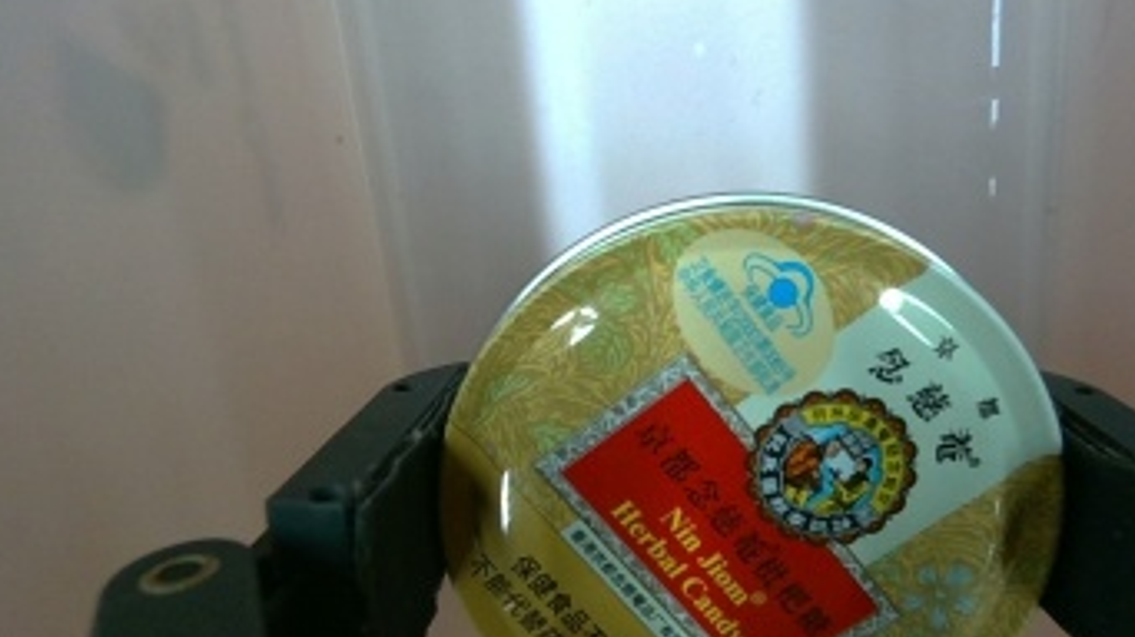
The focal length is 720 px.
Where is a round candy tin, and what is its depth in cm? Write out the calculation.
Position in the image: (751, 486)
Edges: (446, 476), (1060, 476)
Apparent size = 1060 - 446 = 614 px
Physical size ≈ 6.2 cm
Depth = focal length · physical size / apparent size = 720 · 6.2 / 614 = 7.3 cm
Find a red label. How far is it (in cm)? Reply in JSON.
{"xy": [768, 588], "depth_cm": 7.3}
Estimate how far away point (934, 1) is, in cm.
14.0
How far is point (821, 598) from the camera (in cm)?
7.3
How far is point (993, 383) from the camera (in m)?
0.067
